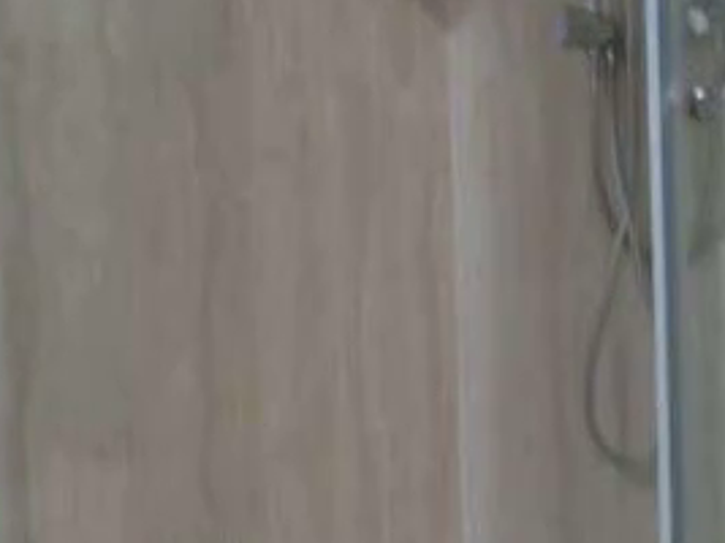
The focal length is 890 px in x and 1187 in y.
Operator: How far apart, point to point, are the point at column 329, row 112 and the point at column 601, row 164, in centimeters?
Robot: 41.7 cm
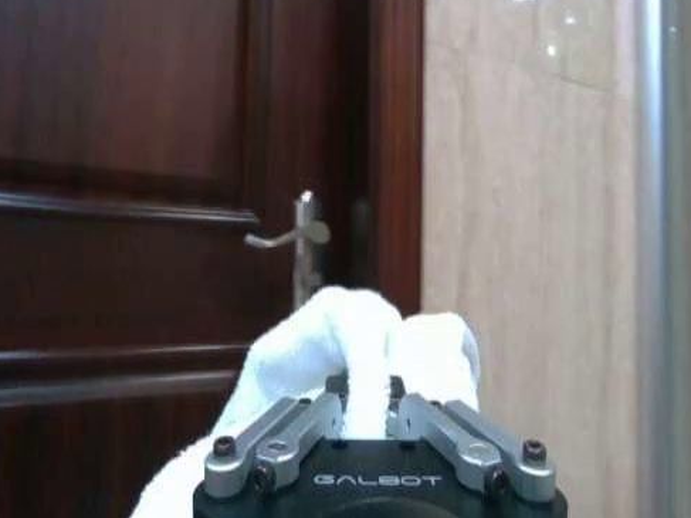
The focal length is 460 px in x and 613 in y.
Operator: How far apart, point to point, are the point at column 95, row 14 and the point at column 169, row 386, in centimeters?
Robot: 36.3 cm
